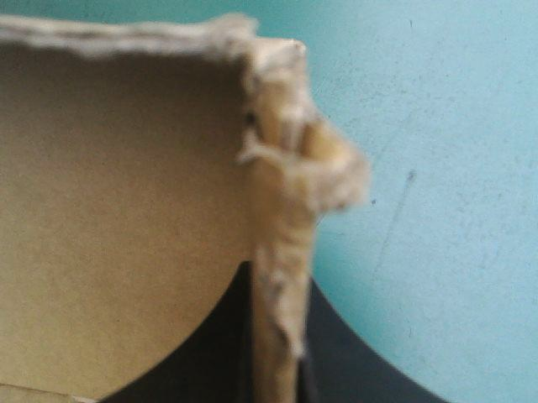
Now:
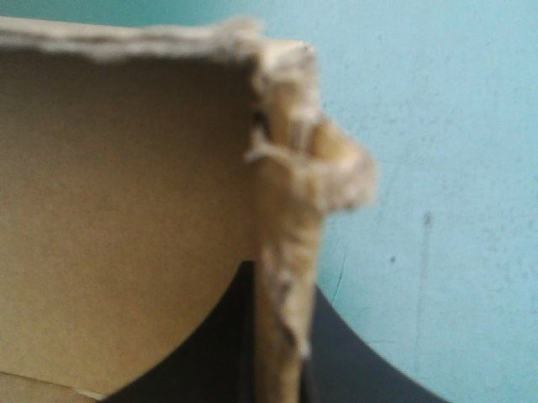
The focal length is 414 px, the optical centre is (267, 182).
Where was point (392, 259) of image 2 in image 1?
[373, 202]
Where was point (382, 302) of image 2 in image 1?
[357, 233]
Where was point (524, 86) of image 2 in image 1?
[527, 81]
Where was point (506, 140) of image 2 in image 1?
[498, 123]
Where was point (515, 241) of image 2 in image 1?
[483, 207]
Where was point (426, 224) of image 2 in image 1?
[409, 179]
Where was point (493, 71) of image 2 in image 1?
[502, 64]
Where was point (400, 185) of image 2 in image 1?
[395, 144]
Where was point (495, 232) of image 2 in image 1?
[467, 197]
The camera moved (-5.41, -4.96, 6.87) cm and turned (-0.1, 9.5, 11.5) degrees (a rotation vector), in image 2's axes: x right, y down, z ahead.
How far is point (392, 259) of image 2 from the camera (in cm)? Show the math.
In image 1: (373, 202)
Lens distortion: small
Corrected for the turn = (373, 202) rotated by (0.1, -9.5, -11.5) degrees = (304, 187)
Disparity in x = 304 - 392 = -88 px
Pixels from centre = 304 - 267 = 37 px
Depth = (focal length · move right - pixels from centre · move ahead) / disparity = (414 · (-5.41) - 37 · 6.87) / (-88) = (-2239.74 - 254.19) / (-88) = -2493.93 / (-88) = 28.3 cm
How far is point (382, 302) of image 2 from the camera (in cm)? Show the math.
In image 1: (357, 233)
Lens distortion: small
Corrected for the turn = (357, 233) rotated by (0.1, -9.5, -11.5) degrees = (295, 219)
Disparity in x = 295 - 382 = -87 px
Pixels from centre = 295 - 267 = 28 px
Depth = (focal length · move right - pixels from centre · move ahead) / disparity = (414 · (-5.41) - 28 · 6.87) / (-87) = (-2239.74 - 192.36) / (-87) = -2432.1 / (-87) = 28.0 cm
